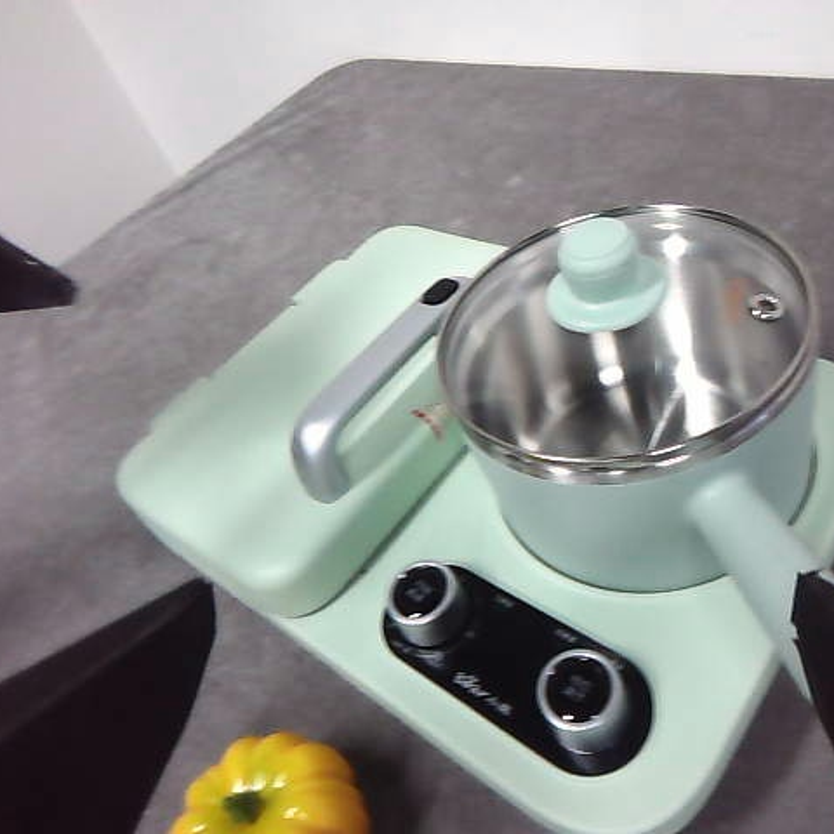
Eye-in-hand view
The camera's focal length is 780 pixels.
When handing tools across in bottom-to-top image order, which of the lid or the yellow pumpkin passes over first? The yellow pumpkin.
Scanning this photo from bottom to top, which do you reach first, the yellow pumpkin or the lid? The yellow pumpkin.
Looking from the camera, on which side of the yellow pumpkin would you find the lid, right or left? Right.
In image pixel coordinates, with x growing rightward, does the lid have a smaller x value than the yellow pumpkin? No.
